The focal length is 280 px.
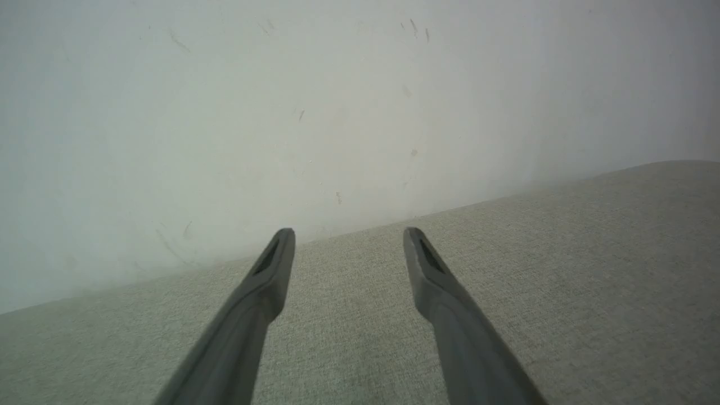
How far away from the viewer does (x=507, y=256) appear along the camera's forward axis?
0.740 feet

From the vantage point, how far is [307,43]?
0.303 meters

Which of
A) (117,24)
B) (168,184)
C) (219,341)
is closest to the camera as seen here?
(219,341)

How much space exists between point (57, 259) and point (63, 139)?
15.6 cm

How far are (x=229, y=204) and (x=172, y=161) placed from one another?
80mm

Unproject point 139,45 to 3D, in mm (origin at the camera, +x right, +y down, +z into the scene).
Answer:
(-218, -147, 264)

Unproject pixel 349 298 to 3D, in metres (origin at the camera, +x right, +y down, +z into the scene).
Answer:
(-0.008, 0.083, 0.217)

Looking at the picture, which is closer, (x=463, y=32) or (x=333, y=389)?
(x=333, y=389)

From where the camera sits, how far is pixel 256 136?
1.072ft

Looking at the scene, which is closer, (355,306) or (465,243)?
(355,306)

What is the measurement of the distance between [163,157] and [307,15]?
0.225 meters

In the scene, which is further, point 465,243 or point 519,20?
point 519,20

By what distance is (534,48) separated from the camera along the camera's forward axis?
0.370 metres

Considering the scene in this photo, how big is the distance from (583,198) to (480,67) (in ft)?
0.671

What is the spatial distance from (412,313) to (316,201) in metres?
0.223

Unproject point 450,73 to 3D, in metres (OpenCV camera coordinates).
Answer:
(0.119, -0.156, 0.356)

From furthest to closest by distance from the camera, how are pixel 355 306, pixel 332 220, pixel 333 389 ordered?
1. pixel 332 220
2. pixel 355 306
3. pixel 333 389

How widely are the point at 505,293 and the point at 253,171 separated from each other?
0.295 m

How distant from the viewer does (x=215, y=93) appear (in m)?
0.298

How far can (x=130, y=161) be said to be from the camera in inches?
11.86

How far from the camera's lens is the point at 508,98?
391 millimetres

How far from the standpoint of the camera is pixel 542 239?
0.773ft

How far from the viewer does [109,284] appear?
0.350 m
